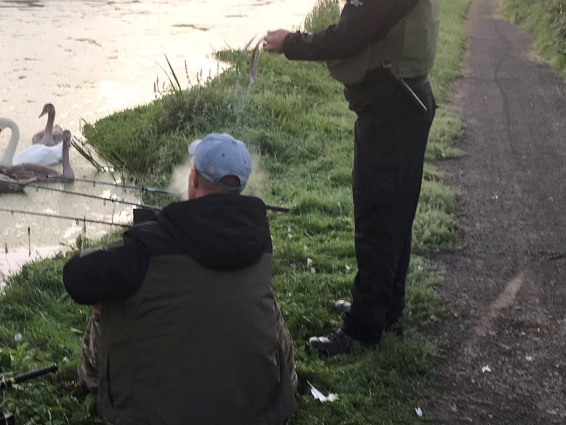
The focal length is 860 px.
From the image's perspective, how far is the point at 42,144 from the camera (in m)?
8.47

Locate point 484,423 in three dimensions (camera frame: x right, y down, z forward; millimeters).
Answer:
(866, 918, 3856)

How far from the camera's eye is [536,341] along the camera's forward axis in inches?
185

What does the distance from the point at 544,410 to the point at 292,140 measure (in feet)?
17.9

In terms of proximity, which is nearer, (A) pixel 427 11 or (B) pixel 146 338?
(B) pixel 146 338

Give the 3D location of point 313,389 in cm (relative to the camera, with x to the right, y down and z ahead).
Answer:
(14, 80, 393)

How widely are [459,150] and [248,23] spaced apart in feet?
51.6

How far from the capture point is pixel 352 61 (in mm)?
3920

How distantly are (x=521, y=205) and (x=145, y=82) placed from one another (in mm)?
7301

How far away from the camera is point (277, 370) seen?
10.8 feet

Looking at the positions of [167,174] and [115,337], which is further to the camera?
[167,174]

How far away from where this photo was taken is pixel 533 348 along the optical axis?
4.62 m

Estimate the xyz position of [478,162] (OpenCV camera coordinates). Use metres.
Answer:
(1.88, -0.48, 8.69)

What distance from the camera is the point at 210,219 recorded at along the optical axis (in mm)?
3021

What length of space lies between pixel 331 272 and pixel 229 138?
2.42 metres

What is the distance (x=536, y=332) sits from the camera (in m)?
4.81

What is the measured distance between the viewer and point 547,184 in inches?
310

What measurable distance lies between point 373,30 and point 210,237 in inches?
52.7

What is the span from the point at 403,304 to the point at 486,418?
0.90 metres

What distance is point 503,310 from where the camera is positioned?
5089 millimetres

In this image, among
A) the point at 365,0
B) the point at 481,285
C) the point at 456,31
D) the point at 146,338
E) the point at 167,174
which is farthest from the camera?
the point at 456,31

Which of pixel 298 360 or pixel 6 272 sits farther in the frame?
pixel 6 272

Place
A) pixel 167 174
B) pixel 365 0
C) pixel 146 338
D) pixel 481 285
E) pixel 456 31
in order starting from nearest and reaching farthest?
pixel 146 338 → pixel 365 0 → pixel 481 285 → pixel 167 174 → pixel 456 31
